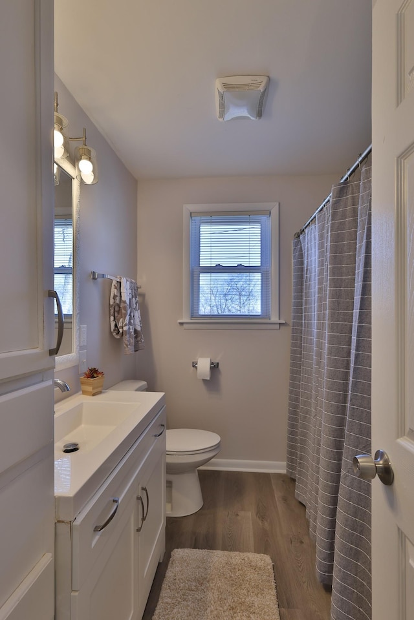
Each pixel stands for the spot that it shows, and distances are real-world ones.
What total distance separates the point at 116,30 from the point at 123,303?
137 cm

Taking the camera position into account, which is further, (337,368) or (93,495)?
(337,368)

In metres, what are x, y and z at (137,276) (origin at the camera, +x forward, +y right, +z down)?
(2.72, -0.58, -0.28)

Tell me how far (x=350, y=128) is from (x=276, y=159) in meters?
0.53

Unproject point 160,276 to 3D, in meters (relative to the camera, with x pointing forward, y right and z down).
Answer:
(2.71, -0.39, -0.28)

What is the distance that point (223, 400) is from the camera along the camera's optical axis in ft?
8.68

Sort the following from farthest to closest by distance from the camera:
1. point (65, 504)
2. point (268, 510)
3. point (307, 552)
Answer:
1. point (268, 510)
2. point (307, 552)
3. point (65, 504)

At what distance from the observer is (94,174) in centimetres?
160

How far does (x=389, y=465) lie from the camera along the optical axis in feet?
2.20

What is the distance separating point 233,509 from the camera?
6.95 ft

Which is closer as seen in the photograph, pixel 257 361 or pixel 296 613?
pixel 296 613

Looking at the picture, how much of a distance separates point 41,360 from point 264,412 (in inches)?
88.0

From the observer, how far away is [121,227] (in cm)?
236

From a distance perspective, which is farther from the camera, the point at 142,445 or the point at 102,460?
the point at 142,445

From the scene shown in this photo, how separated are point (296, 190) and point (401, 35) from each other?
2.03m

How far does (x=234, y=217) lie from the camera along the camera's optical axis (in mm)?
2672

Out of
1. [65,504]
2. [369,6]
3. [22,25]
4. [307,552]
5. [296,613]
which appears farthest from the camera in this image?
[307,552]

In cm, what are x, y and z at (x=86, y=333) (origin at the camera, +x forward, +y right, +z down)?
(181, -67, 13)

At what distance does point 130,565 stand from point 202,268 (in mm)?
2007

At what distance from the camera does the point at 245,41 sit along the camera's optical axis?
4.39 feet

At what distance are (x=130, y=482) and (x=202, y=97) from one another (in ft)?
5.92

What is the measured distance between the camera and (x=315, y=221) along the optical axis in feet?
6.48

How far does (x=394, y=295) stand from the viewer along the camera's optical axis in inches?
26.0
